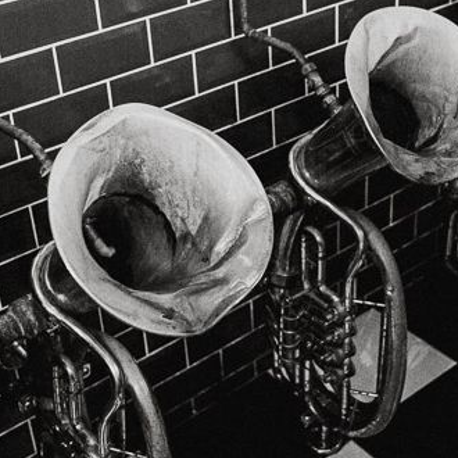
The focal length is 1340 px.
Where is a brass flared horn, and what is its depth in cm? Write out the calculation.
Pixel: (157, 219)
Endpoints: (77, 133), (235, 303)
Size in pixels = √((235 − 77)² + (303 − 133)²) = 232 px
True size ≈ 31.0 cm
Distance from the camera = focal length × true size / size in pixels = 1340 × 31.0 / 232 = 179.1 cm
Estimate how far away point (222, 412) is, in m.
2.393
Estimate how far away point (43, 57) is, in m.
1.989
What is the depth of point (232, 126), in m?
2.246
